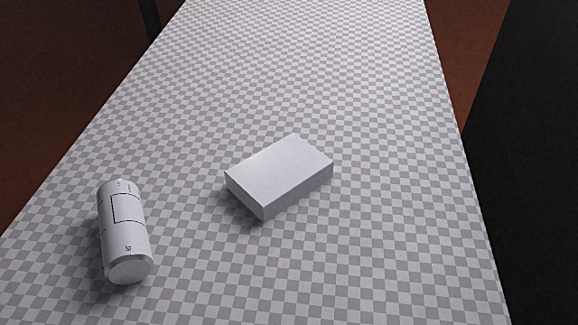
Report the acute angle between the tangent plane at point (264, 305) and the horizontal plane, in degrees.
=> roughly 0°
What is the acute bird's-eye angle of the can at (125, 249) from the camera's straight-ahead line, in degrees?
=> roughly 22°
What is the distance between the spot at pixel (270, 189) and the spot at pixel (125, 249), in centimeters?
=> roughly 19.0 cm
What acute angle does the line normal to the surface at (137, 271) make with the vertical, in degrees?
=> roughly 90°
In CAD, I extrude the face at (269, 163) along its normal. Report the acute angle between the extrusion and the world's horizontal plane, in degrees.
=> roughly 90°
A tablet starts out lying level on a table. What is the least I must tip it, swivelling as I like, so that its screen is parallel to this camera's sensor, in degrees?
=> roughly 46°
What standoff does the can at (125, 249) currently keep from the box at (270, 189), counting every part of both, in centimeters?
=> roughly 11.6 cm
